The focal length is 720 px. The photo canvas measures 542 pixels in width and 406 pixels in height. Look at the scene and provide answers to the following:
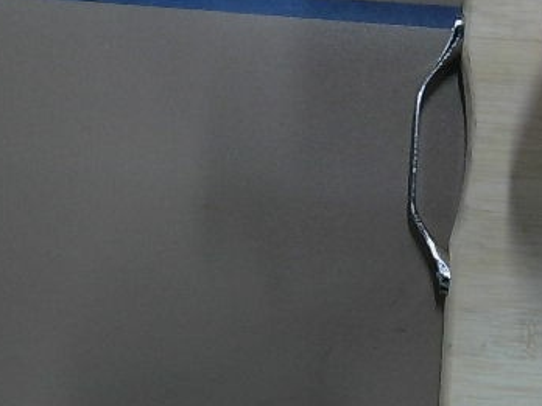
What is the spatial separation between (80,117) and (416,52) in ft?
0.494

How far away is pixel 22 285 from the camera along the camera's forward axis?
328 millimetres

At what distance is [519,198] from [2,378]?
0.769ft

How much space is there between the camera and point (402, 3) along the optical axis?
1.022ft

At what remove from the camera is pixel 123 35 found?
32.9 centimetres

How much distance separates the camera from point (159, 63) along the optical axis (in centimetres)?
32.5

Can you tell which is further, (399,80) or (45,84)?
(45,84)

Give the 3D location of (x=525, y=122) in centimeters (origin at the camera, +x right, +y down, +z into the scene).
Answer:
(10.5, -3.4, 28.9)

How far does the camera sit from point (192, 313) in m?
0.316

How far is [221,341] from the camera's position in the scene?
12.35 inches

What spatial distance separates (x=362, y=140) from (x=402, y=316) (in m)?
0.078

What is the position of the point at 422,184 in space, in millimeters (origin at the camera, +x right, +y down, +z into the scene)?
(65, -8, 305)

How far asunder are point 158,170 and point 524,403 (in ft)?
0.601

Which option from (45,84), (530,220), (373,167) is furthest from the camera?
(45,84)

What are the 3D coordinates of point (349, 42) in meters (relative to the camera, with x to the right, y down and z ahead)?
(0.034, -0.070, 0.314)

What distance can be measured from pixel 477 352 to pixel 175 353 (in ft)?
0.421

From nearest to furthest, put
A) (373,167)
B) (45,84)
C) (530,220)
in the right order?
(530,220)
(373,167)
(45,84)

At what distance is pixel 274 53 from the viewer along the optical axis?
318mm

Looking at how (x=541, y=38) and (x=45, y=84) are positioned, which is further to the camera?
(x=45, y=84)

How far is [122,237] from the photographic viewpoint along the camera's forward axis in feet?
1.059

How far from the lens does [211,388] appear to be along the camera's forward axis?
31.3 cm

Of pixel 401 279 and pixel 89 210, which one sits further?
pixel 89 210

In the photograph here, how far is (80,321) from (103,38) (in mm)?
125
